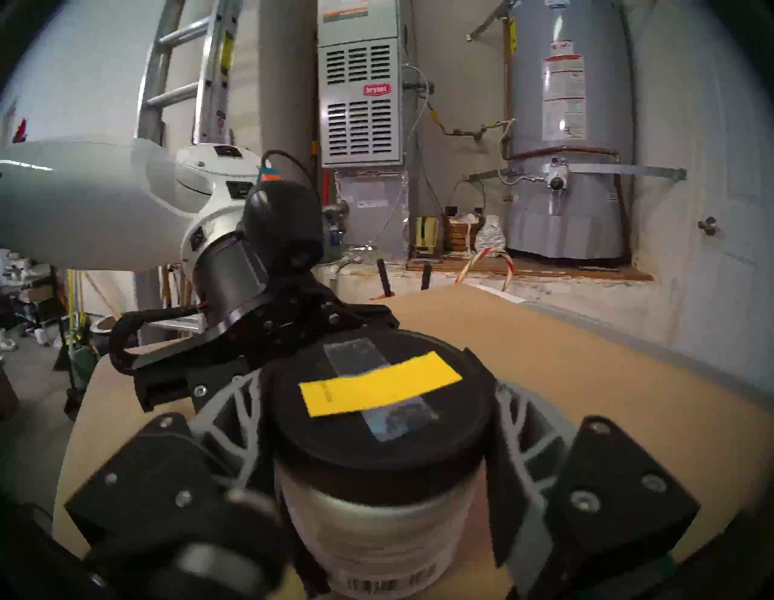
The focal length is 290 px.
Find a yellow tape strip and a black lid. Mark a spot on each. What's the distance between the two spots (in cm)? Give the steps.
Yellow tape strip: at (378, 390), depth ≈ 8.9 cm
Black lid: at (390, 424), depth ≈ 7.6 cm
Difference across the image ≈ 0.6 cm
Depth difference = 8.9 - 7.6 = 1.3 cm
Total distance = √(difference across the image² + depth difference²) = √(0.6² + 1.3²) = 1.4 cm
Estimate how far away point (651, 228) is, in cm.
116.2
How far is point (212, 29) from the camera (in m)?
0.886
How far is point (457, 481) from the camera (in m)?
0.073
